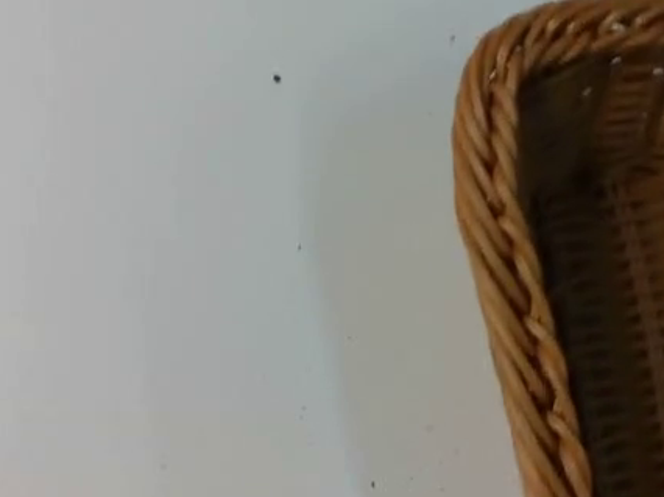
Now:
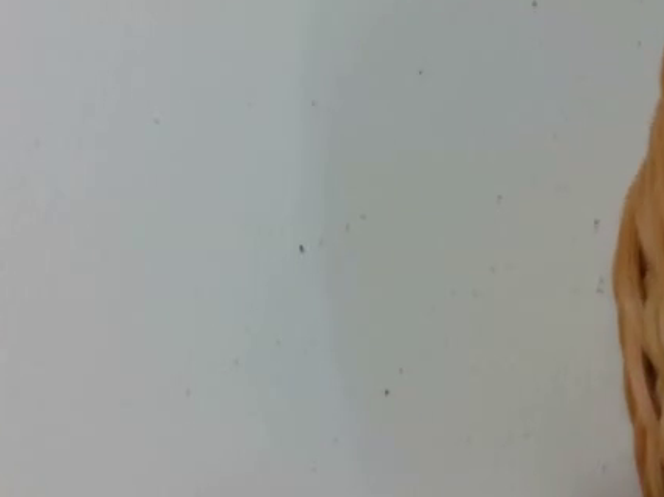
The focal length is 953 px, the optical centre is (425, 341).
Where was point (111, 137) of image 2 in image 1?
[199, 180]
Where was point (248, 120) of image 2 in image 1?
[275, 167]
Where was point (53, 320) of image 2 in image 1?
[169, 278]
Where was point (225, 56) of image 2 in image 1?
[261, 133]
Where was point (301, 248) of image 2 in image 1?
[307, 237]
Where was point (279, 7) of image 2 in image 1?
[292, 105]
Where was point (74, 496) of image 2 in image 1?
[182, 375]
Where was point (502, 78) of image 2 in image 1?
[423, 138]
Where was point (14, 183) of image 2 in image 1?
[147, 205]
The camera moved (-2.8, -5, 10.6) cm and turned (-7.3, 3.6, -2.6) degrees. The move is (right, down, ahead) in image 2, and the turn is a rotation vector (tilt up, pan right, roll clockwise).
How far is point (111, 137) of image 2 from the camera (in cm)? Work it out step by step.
In image 1: (199, 180)
Lens distortion: small
Without the rotation = (199, 180) rotated by (7.3, -3.6, 2.6) degrees = (137, 36)
Parallax in y = 36 - 137 = -101 px
Pixels from centre = 36 - 341 = -305 px
Depth = (focal length * move down - pixels from centre * move ahead) / parallax = (953 * (-5) - (-305) * 10.6) / (-101) = (-4765 - (-3233)) / (-101) = -1532 / (-101) = 15.2 cm
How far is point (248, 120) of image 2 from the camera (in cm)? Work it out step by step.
In image 1: (275, 167)
Lens distortion: small
Without the rotation = (275, 167) rotated by (7.3, -3.6, 2.6) degrees = (218, 26)
Parallax in y = 26 - 120 = -94 px
Pixels from centre = 26 - 341 = -315 px
Depth = (focal length * move down - pixels from centre * move ahead) / parallax = (953 * (-5) - (-315) * 10.6) / (-94) = (-4765 - (-3339)) / (-94) = -1426 / (-94) = 15.2 cm
